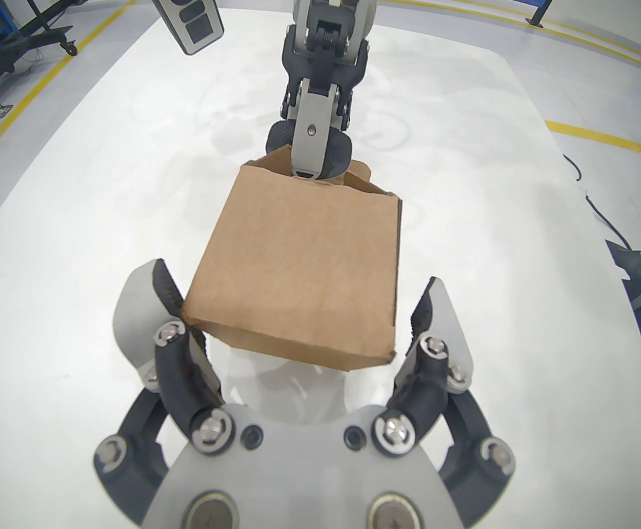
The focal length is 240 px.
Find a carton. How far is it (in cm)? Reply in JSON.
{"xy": [305, 236], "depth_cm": 10.2}
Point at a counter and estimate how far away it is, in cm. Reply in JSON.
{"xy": [501, 200], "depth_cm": 23.4}
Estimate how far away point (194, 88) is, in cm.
27.8
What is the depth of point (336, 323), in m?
0.09
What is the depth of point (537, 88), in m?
1.42
